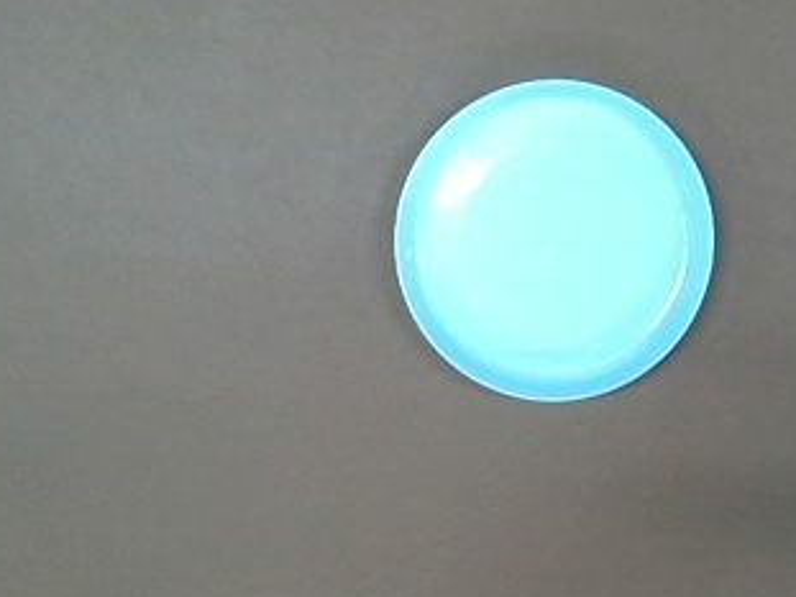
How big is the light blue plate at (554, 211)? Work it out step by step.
True size ≈ 18.6 cm
Opposite edges: (554, 80), (554, 400)
Apparent size = 400 - 80 = 320 px
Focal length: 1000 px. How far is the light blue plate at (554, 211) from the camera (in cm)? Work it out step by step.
Depth = focal length · true size / apparent size = 1000 · 18.6 / 320 = 58.1 cm
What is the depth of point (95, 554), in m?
0.640
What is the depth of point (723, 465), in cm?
60.7
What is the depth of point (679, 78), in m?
0.577
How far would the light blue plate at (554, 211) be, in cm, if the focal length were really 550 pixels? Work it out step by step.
Depth = focal length · true size / apparent size = 550 · 18.6 / 320 = 32.0 cm
